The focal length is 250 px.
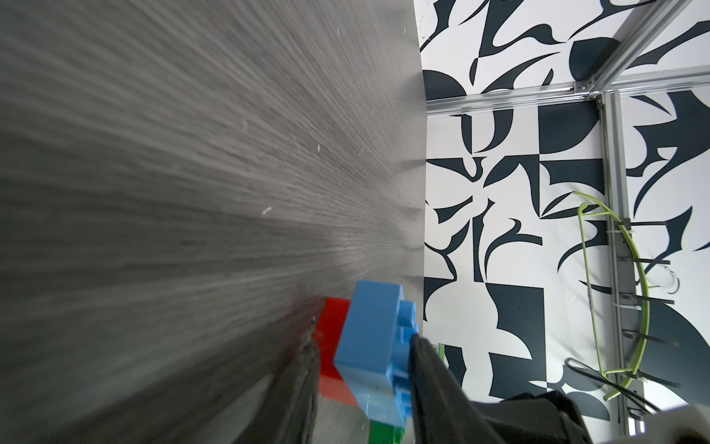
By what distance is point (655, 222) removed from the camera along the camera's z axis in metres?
0.55

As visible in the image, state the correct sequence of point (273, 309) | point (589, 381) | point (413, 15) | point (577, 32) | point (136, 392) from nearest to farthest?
point (136, 392) → point (273, 309) → point (413, 15) → point (577, 32) → point (589, 381)

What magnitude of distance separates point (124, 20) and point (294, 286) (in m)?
0.08

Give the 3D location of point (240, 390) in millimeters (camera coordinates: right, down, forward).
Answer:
(-34, 46, 69)

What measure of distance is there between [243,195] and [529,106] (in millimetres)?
843

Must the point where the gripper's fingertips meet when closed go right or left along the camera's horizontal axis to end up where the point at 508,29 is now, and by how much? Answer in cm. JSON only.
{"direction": "right", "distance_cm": 30.1}

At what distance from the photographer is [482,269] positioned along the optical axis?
2.184ft

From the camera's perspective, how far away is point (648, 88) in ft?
1.95

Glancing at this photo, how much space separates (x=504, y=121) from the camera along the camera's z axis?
704mm

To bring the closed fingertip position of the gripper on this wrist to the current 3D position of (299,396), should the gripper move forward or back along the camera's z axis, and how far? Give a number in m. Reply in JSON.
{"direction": "back", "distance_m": 0.026}

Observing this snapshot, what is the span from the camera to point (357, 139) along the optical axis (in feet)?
0.51

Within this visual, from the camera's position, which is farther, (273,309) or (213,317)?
(273,309)

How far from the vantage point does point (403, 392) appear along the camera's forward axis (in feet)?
0.29

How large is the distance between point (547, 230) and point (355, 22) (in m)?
0.69

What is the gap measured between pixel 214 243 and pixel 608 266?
2.653 feet

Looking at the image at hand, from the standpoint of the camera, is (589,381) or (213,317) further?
(589,381)

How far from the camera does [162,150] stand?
4.9 centimetres

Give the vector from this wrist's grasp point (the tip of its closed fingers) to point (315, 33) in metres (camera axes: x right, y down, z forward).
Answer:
(-0.019, -0.121, 0.008)

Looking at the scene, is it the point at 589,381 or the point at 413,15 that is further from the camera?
the point at 589,381

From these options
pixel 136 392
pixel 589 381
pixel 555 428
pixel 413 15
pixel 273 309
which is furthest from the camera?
pixel 589 381

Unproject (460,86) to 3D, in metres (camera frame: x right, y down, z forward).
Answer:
(0.272, -0.329, 0.685)

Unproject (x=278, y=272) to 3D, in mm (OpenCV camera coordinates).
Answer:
(-28, 19, 84)

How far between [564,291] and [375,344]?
28.41 inches

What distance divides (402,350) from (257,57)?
0.10 metres

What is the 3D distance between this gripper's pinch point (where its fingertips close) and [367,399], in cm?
1.6

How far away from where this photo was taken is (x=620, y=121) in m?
0.60

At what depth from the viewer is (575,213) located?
61.6 cm
